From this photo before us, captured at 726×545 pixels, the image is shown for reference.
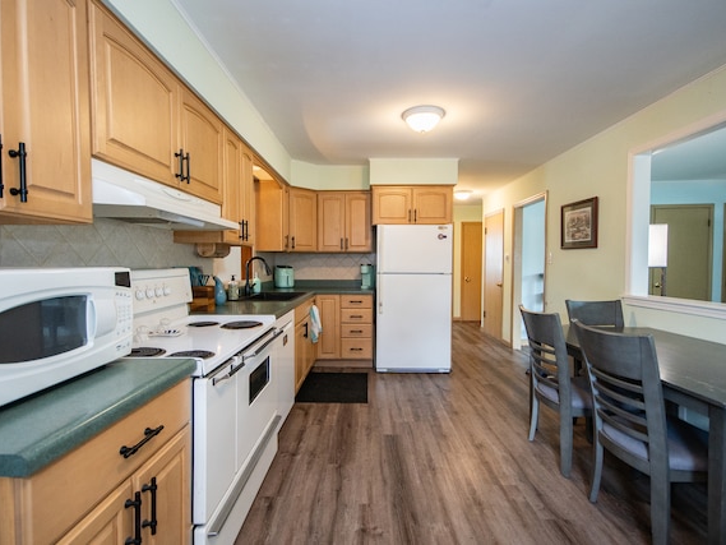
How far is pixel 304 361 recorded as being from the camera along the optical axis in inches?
123

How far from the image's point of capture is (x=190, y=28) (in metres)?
1.62

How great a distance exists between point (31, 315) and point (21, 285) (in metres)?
0.09

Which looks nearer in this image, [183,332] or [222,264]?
[183,332]

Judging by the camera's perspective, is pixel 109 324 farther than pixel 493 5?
No

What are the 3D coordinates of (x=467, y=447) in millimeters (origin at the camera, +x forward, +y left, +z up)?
(2200, -696, -1164)

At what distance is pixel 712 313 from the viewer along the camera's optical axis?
1.97 metres

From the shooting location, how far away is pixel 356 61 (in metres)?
1.93

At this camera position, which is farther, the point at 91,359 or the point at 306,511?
the point at 306,511

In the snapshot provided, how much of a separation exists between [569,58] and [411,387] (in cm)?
282

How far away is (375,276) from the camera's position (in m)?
3.86

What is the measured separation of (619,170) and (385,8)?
2370mm

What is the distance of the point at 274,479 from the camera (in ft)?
6.14

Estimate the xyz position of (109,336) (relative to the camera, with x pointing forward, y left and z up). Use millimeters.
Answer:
(982, 761, -191)

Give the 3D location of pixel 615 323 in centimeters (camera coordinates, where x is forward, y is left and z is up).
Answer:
(258, -197, -40)

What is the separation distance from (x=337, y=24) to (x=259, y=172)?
5.94ft

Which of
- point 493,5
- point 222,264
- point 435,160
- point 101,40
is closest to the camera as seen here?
point 101,40

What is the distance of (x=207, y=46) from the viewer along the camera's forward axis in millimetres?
1770

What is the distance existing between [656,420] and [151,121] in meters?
2.41

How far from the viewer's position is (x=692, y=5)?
151 cm

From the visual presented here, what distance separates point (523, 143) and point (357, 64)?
2.03 metres

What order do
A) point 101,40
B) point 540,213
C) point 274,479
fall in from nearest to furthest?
point 101,40
point 274,479
point 540,213

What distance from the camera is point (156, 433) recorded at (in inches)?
36.9
